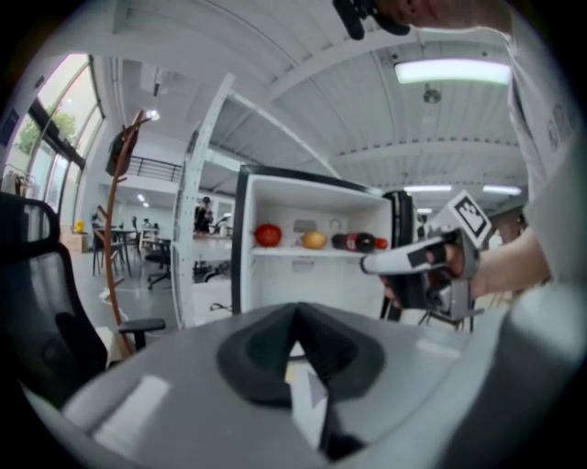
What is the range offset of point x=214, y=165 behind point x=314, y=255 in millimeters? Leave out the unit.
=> 204
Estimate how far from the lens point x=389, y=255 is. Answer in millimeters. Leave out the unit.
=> 144
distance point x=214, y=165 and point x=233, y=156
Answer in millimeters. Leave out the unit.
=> 782
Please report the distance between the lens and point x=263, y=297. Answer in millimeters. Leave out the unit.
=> 464
